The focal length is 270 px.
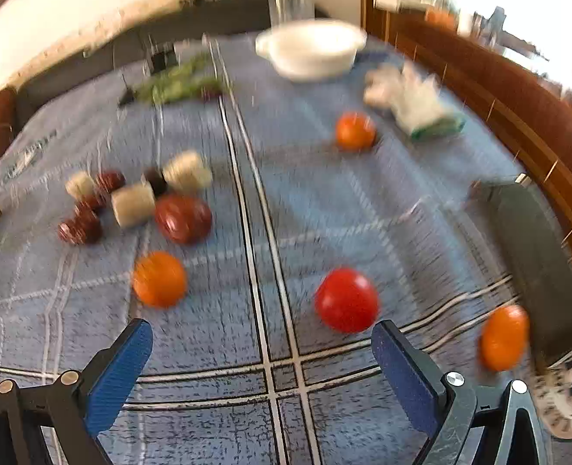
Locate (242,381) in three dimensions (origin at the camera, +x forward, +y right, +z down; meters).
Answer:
(0.119, -0.021, 0.075)

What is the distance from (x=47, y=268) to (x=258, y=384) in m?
0.204

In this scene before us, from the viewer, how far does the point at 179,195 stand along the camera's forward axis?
194 millimetres

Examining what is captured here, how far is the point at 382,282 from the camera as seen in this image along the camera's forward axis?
0.150 m

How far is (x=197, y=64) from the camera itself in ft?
1.253

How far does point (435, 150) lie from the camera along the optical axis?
22.3 cm

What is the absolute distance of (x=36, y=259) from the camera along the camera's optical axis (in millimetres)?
168

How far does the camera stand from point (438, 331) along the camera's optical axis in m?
0.128

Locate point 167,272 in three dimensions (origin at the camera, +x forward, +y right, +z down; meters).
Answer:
(0.135, -0.065, 0.022)

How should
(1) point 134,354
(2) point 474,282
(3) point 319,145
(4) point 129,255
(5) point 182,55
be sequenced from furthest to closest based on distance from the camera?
(5) point 182,55 → (3) point 319,145 → (4) point 129,255 → (2) point 474,282 → (1) point 134,354

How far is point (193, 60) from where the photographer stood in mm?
382

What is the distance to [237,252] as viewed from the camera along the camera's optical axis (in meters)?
0.166

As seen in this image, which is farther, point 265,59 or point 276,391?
point 265,59

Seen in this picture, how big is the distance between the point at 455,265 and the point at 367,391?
0.322 ft

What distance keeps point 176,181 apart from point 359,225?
0.135 m

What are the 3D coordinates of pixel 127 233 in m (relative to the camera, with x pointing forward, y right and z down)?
(0.180, -0.121, 0.000)

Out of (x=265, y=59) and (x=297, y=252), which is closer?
(x=297, y=252)

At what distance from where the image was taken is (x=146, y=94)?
335 millimetres

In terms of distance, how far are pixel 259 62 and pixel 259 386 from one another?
44.1cm

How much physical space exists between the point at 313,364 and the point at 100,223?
0.198 meters

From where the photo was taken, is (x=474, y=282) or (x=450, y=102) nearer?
(x=474, y=282)

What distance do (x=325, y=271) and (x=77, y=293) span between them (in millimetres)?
177

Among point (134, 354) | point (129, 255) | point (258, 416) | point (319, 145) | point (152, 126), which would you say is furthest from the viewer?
point (152, 126)
